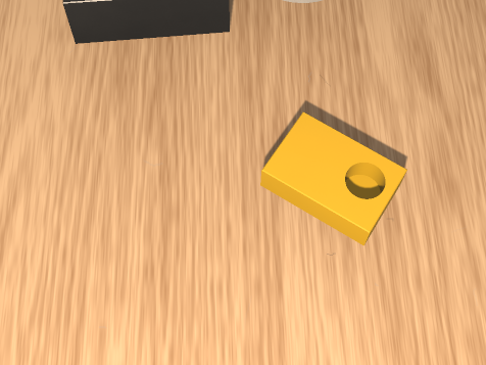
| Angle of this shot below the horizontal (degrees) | 65 |
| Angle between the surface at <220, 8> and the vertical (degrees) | 0 |
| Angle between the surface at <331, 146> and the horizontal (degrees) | 0 |
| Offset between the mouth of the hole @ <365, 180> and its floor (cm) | 1.4 |
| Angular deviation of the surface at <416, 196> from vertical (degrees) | 90 |
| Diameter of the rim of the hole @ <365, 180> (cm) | 2.1 |
